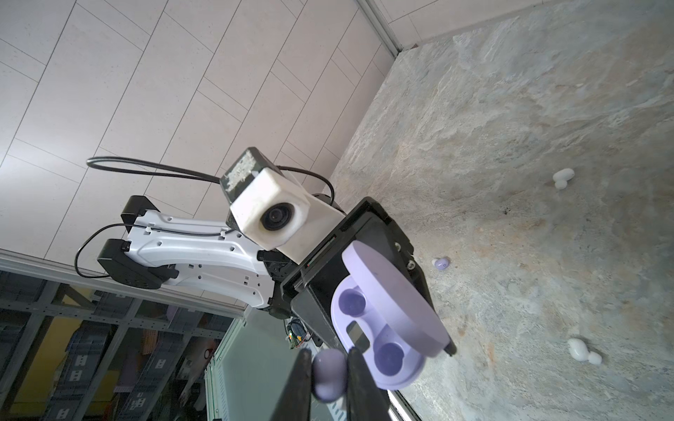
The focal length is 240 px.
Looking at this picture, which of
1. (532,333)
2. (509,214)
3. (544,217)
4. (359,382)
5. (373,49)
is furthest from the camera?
(373,49)

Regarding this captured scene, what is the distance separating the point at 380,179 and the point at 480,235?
0.28m

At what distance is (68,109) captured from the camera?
52.9cm

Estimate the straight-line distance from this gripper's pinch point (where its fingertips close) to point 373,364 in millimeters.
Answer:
36

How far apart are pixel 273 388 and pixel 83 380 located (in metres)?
2.02

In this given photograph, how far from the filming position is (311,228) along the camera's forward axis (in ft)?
0.56

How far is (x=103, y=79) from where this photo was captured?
1.767 ft

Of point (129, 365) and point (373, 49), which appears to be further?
point (129, 365)

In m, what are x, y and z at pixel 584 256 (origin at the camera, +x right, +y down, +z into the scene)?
(0.323, 0.033, 0.292)

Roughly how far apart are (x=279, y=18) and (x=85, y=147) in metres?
0.58

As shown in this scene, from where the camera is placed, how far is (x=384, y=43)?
796 millimetres

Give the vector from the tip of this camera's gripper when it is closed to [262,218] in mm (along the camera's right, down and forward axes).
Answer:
(-32, -55, 28)

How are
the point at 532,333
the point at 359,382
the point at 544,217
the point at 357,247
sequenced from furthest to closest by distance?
the point at 544,217 → the point at 532,333 → the point at 357,247 → the point at 359,382

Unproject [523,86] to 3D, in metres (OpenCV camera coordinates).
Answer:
(0.360, -0.239, 0.428)

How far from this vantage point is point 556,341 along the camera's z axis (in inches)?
11.12

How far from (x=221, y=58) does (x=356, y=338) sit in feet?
2.44

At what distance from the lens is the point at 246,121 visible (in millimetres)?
696

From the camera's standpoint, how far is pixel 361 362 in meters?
0.08

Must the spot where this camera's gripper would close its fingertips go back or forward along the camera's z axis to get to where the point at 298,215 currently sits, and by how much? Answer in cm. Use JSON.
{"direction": "forward", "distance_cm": 3.8}

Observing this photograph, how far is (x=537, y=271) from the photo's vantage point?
1.047 ft

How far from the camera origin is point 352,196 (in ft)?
2.20

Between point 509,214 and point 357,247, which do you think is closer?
point 357,247

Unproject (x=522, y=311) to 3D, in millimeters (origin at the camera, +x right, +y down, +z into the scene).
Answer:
(265, 105, 315)

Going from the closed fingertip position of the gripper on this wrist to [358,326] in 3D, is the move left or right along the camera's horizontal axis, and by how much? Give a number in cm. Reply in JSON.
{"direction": "right", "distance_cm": 1.9}

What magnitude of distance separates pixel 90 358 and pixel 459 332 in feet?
7.78

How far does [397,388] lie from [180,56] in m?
0.77

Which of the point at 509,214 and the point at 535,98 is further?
the point at 535,98
